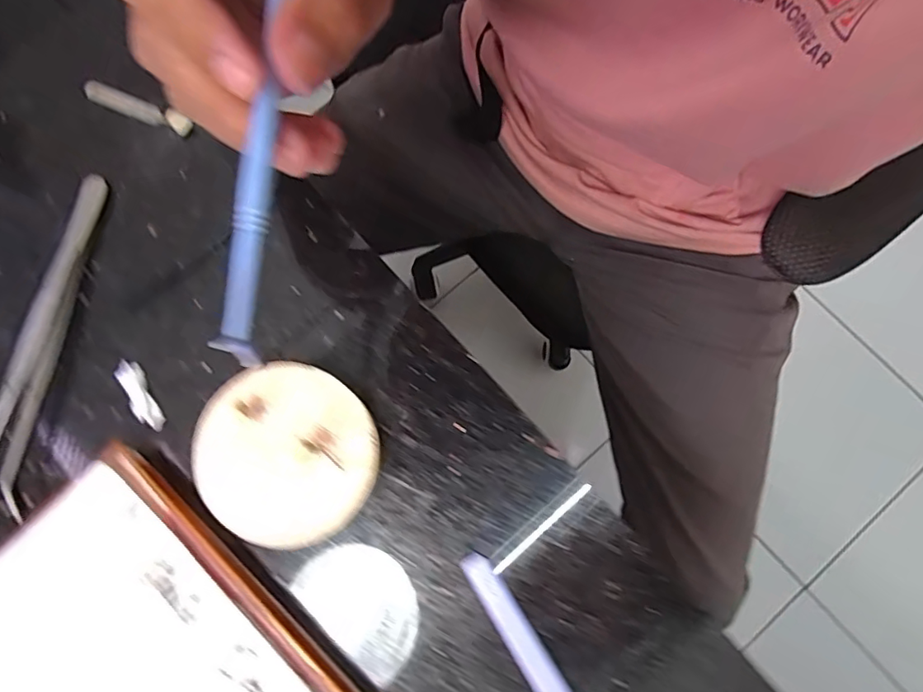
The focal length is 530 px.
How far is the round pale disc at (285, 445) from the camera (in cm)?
21.2
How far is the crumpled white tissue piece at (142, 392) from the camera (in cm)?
22.2
